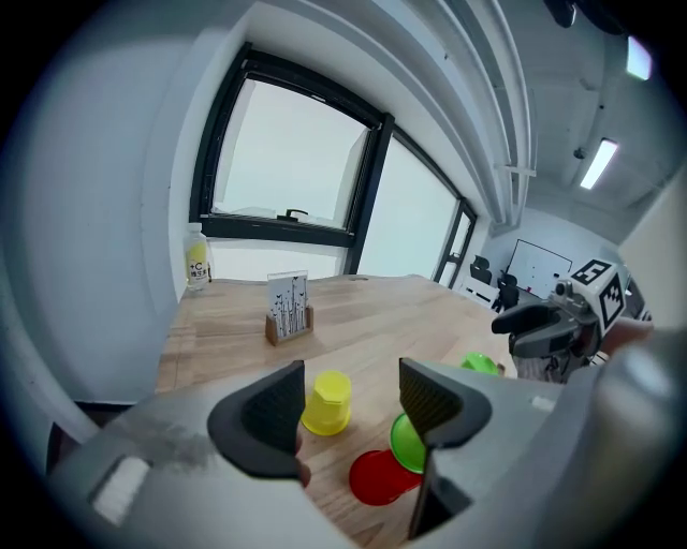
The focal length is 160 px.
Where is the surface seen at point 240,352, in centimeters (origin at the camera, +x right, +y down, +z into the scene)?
(-20.1, 14.1, 26.1)

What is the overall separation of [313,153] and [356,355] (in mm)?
982

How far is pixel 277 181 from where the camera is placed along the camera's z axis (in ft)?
2.400

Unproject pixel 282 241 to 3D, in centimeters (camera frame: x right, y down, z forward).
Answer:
(-34.7, -19.9, 83.2)

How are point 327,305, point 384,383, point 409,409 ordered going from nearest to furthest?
point 409,409, point 384,383, point 327,305

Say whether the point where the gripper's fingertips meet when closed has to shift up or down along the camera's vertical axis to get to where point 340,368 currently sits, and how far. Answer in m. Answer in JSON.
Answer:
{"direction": "down", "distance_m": 0.120}

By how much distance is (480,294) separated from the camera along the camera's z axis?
3.737 ft

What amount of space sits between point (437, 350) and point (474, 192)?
2.042 meters

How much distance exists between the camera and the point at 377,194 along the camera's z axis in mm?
1051

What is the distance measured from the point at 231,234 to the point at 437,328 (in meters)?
0.939

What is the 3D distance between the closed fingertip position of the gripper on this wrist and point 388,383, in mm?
232

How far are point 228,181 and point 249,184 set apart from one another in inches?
4.14

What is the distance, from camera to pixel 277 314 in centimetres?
30.5

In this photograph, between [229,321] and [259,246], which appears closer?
[229,321]

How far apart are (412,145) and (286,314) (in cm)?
146.4

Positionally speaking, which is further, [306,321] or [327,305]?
[327,305]

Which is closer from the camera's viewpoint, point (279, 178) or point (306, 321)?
point (306, 321)

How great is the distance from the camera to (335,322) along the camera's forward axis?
428 mm

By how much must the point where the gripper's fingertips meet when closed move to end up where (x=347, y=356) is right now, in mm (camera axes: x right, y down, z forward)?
(-7, 112, 212)

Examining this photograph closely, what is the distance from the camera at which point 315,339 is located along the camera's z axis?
0.350 m

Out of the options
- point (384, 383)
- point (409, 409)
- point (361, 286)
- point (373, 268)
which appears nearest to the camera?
point (409, 409)

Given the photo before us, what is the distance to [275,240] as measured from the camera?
788 mm

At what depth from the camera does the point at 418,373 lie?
0.069 meters

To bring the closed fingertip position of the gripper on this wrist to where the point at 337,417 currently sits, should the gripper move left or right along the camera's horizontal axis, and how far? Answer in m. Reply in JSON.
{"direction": "left", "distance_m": 0.020}

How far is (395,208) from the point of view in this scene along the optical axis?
120.8cm

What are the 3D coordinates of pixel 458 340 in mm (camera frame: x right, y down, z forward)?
(366, 203, 450)

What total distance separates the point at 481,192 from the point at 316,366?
2360 millimetres
